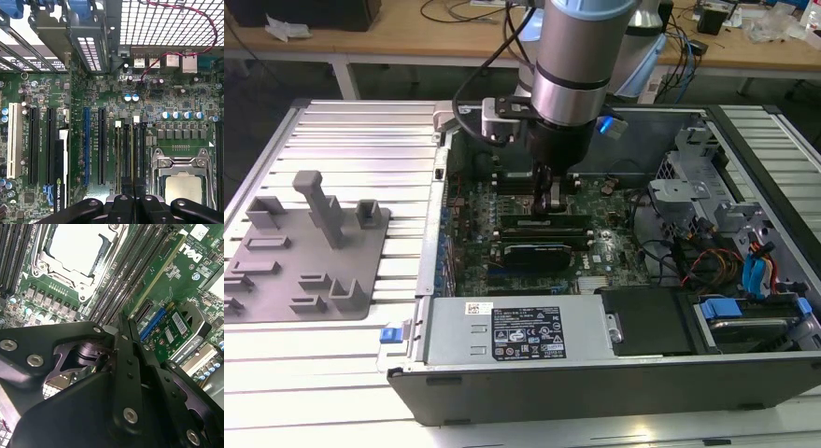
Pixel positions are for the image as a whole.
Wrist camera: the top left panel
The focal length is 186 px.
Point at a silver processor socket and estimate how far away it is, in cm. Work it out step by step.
Pixel: (182, 179)
Opposite edges: (165, 188), (201, 187)
Size in the image = √((201 − 165)² + (188 − 187)²) = 36 px
Actual size ≈ 4.3 cm
Depth = focal length × actual size / size in the image = 186 × 4.3 / 36 = 22.2 cm
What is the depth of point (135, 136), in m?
0.22
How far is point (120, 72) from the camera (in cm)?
23.0
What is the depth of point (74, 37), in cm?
13.2
